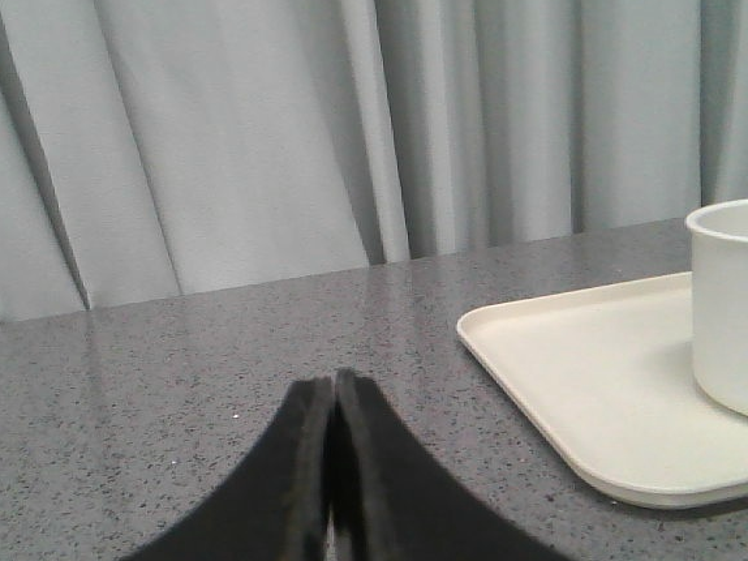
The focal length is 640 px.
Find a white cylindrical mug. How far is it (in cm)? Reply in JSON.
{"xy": [719, 373], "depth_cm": 29.8}
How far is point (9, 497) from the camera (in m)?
0.323
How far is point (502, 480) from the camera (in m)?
0.280
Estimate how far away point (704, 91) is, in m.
0.665
